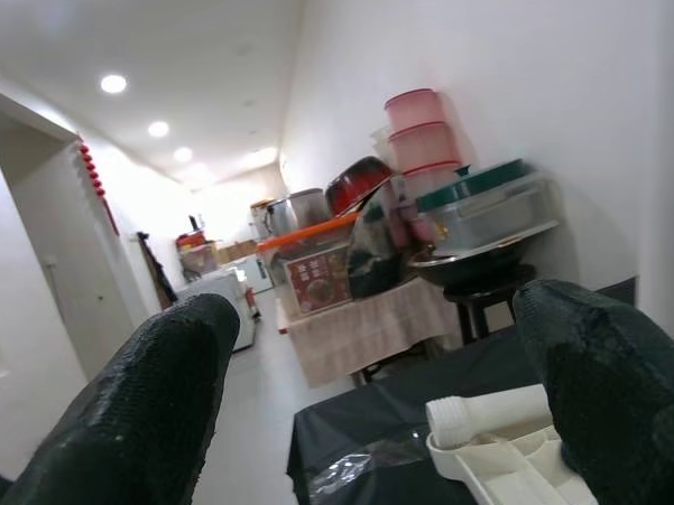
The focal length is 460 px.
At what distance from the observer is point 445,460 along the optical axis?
0.445 metres

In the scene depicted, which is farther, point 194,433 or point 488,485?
point 488,485

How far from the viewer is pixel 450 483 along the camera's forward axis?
466 millimetres

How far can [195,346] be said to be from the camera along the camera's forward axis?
79 millimetres

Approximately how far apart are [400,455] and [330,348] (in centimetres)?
88.4

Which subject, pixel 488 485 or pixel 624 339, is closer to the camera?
pixel 624 339

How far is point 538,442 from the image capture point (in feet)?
1.445

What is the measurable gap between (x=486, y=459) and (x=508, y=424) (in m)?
0.043

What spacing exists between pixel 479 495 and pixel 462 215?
82.8 cm

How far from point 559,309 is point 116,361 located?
0.076 m

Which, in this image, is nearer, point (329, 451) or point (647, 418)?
point (647, 418)

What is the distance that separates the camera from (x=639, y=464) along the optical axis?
0.062 metres

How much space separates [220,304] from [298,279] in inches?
51.47

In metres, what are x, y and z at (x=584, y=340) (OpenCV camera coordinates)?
(0.040, 0.015, 0.073)

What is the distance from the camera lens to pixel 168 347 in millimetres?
74

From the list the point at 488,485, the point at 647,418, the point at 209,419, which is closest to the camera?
the point at 647,418

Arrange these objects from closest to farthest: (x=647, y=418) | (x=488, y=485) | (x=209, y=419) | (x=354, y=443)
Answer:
(x=647, y=418)
(x=209, y=419)
(x=488, y=485)
(x=354, y=443)

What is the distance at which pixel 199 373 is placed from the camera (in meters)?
0.078

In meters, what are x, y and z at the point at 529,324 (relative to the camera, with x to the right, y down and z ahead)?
(0.039, 0.015, 0.092)

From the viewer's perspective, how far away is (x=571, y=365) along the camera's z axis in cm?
7.6

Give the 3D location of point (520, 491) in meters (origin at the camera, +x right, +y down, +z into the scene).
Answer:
(0.164, 0.213, 0.399)

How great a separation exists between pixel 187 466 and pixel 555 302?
0.070m

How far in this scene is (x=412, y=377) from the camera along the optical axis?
0.754 m
